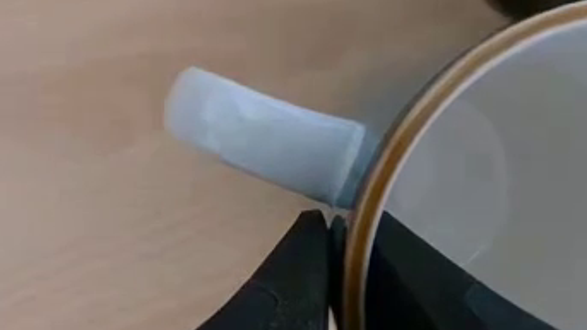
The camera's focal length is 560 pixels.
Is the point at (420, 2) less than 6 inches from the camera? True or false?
False

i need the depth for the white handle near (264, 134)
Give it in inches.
Approx. 4.1 inches

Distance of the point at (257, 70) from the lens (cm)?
Approx. 20.3 centimetres

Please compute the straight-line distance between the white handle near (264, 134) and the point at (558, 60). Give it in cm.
Approx. 6.0 centimetres

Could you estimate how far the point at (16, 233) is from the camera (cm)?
Approx. 19.1 centimetres

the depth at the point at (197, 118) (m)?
Approx. 0.106 metres

